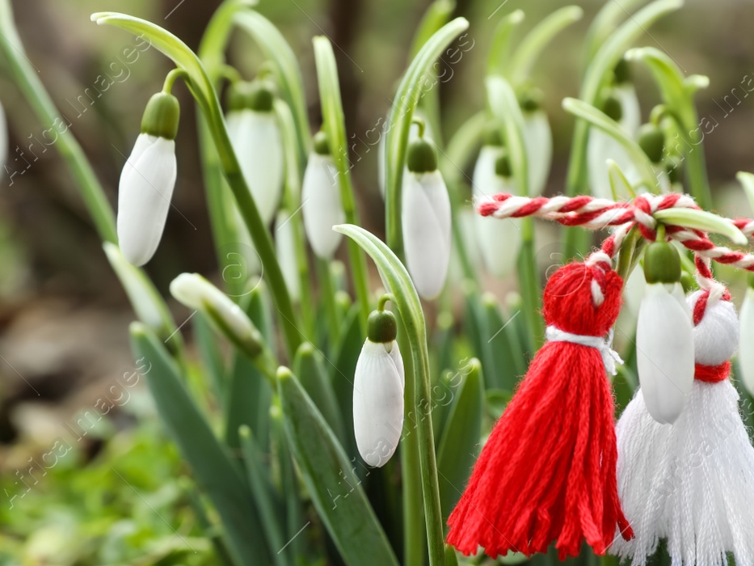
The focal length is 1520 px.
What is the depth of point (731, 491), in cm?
21.5
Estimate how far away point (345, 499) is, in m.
0.254
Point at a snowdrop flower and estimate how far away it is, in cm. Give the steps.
Position in the image: (664, 336)
Endpoints: (662, 242), (667, 422)
Size in pixels = √((667 − 662)² + (422 − 242)²) = 180 px
Physical size ≈ 2.3 cm
Distance = focal length × physical size / size in pixels = 1520 × 2.3 / 180 = 19.4 cm
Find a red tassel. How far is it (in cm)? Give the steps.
Position in the image: (553, 439)
Endpoints: (524, 552), (600, 255)
Size in pixels = √((600 − 524)² + (552 − 255)²) = 307 px
Physical size ≈ 4.3 cm
Distance = focal length × physical size / size in pixels = 1520 × 4.3 / 307 = 21.3 cm
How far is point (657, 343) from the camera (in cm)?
19.8
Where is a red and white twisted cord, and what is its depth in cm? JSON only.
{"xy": [680, 233], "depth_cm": 21.2}
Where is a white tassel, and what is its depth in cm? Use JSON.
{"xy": [703, 475], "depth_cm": 21.5}
